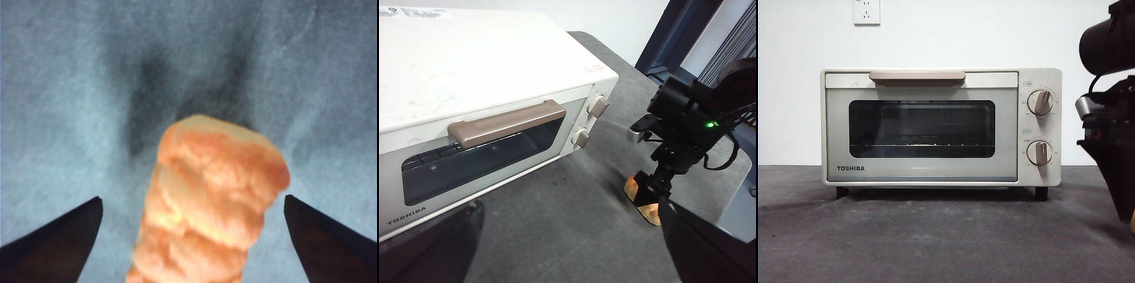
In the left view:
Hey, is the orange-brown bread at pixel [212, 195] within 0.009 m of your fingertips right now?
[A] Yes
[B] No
B

